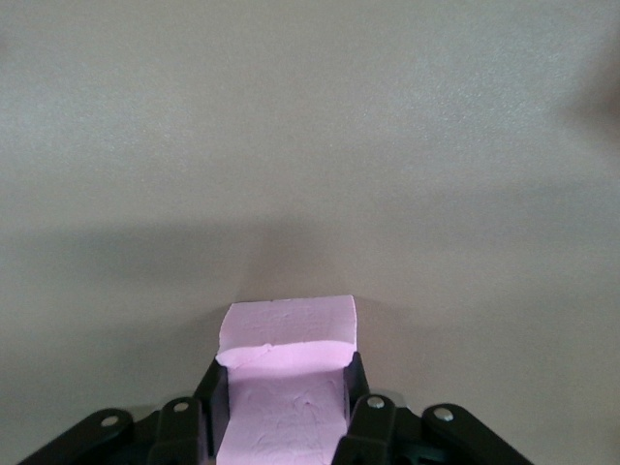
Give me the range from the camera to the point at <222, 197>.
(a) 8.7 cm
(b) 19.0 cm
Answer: b
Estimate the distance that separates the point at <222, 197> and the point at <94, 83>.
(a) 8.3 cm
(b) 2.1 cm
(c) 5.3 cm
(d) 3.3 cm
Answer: a
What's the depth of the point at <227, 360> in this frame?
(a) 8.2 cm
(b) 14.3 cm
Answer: b
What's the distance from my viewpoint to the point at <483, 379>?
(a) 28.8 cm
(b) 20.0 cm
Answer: b
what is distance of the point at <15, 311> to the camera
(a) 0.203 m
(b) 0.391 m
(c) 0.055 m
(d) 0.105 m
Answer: a
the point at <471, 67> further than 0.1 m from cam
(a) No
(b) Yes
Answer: b
